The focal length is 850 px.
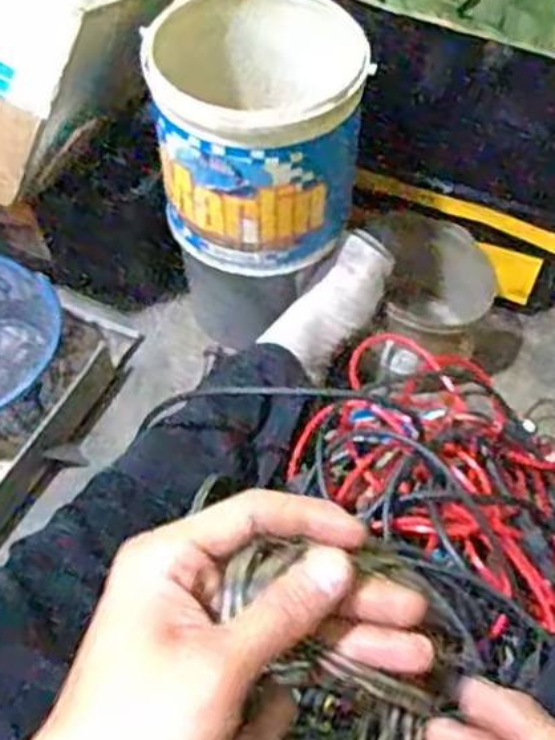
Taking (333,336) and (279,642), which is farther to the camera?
(333,336)

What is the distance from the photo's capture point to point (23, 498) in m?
0.83

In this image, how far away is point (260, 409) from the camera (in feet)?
2.45

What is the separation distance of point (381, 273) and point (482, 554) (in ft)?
0.85

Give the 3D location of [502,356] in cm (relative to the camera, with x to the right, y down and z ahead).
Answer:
(25.1, -1.5, 93.2)

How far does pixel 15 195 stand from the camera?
72.5 cm

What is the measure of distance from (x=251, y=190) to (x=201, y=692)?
1.574 ft

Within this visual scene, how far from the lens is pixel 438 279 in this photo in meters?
0.89

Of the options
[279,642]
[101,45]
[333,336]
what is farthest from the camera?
[333,336]

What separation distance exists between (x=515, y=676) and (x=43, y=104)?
581 millimetres

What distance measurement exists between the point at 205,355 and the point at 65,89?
34.4 cm

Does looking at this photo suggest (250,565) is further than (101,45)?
No

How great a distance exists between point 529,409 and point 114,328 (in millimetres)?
451

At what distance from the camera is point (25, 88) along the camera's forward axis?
67.1 centimetres

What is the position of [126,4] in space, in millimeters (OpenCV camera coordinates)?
(-126, -305, 694)

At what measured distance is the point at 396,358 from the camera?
0.86 metres

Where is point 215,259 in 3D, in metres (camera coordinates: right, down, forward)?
(-0.056, -0.102, 0.779)

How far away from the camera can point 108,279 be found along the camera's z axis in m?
0.93

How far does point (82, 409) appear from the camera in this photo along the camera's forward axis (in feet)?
2.83

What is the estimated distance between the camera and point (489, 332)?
36.98 inches

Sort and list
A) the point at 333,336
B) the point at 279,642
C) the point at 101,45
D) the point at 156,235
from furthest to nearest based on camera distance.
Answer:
the point at 156,235 → the point at 333,336 → the point at 101,45 → the point at 279,642

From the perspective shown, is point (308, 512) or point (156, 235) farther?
point (156, 235)

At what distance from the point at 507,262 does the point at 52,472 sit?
1.675 ft
